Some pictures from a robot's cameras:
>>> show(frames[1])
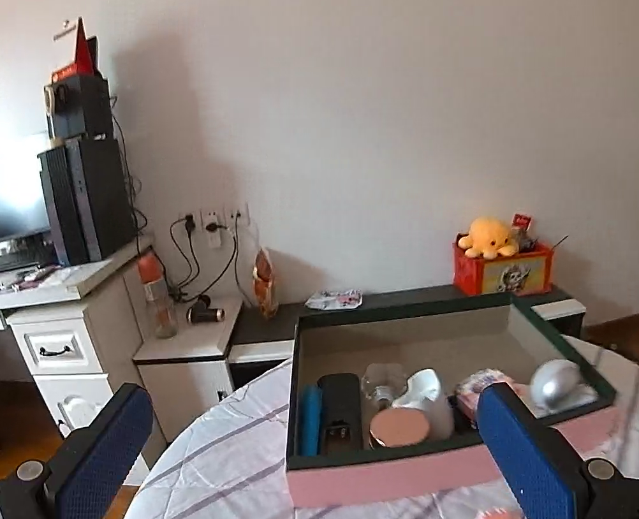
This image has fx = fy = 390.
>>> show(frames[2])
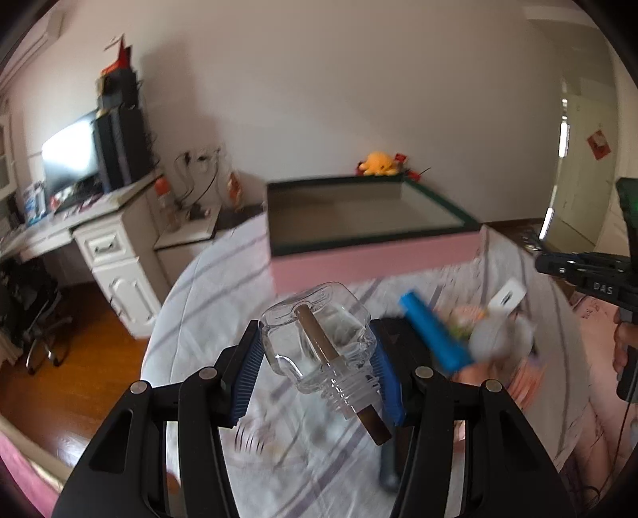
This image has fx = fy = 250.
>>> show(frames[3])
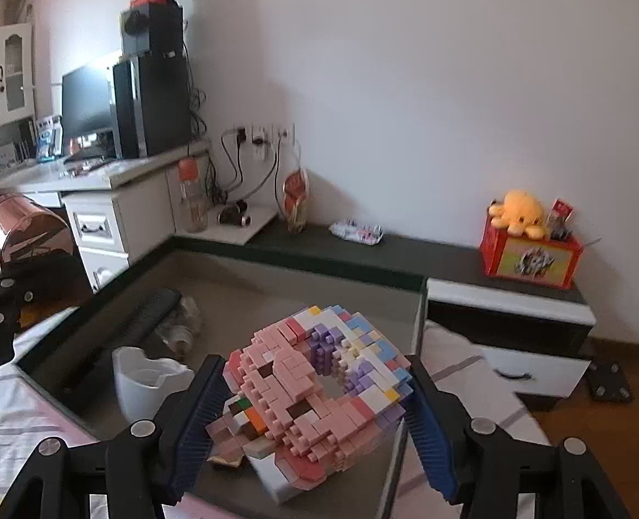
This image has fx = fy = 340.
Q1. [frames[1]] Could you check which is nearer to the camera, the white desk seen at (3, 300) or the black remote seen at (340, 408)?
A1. the black remote

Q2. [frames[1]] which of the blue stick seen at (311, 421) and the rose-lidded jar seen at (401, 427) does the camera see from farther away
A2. the blue stick

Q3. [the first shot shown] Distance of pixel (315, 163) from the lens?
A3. about 52 in

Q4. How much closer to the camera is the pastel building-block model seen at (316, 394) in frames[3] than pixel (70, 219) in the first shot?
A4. 35 in

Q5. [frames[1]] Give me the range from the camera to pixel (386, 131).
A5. about 51 in

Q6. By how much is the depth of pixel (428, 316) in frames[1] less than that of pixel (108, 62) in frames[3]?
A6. 24 in

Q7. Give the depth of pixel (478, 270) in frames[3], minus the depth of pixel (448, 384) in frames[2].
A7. 38 in

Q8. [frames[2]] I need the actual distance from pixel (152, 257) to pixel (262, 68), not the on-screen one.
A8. about 42 in

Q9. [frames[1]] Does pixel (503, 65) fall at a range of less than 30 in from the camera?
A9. nope

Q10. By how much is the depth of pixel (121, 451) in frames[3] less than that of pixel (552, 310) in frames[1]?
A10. 42 in

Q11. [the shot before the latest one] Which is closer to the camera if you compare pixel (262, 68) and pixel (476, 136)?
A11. pixel (262, 68)

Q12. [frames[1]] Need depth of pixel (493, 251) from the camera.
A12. about 47 in

